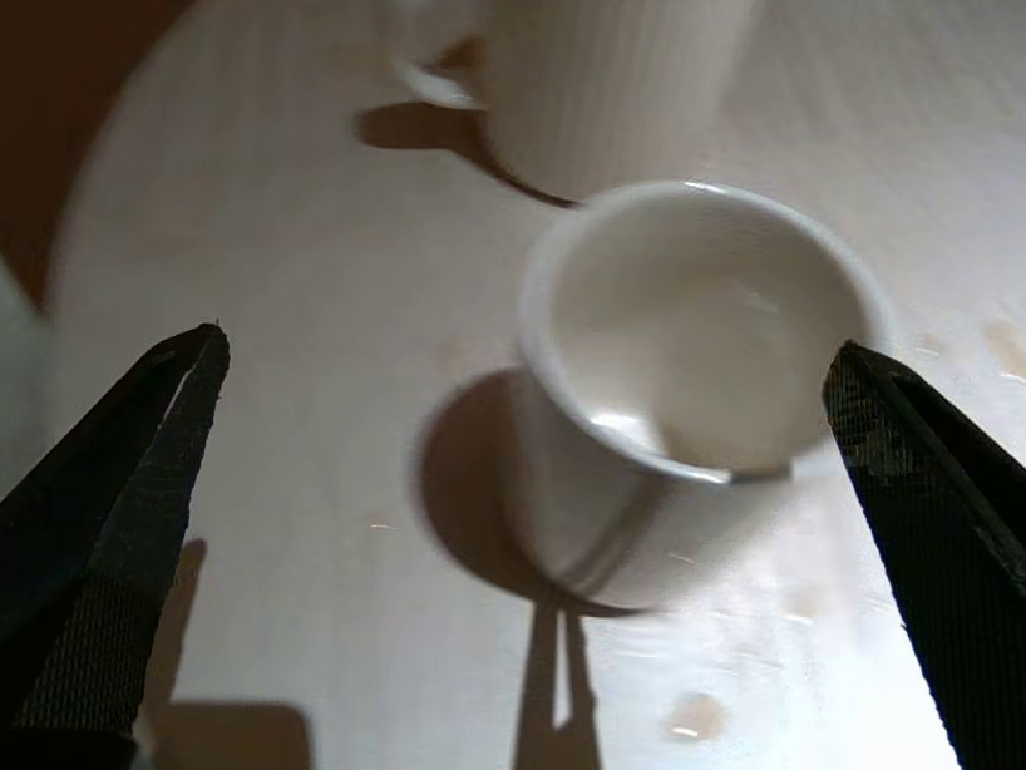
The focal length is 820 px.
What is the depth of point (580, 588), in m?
0.255
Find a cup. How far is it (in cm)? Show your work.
Location: (694, 360)
Edge pixels: (579, 594), (751, 193)
Apparent size = sqrt((751 - 579)**2 + (594 - 193)**2) = 436 px
Real size ~ 12.7 cm
Distance from the camera = focal length * real size / apparent size = 820 * 12.7 / 436 = 23.9 cm
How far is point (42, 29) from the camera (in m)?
0.517
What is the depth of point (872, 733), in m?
0.240
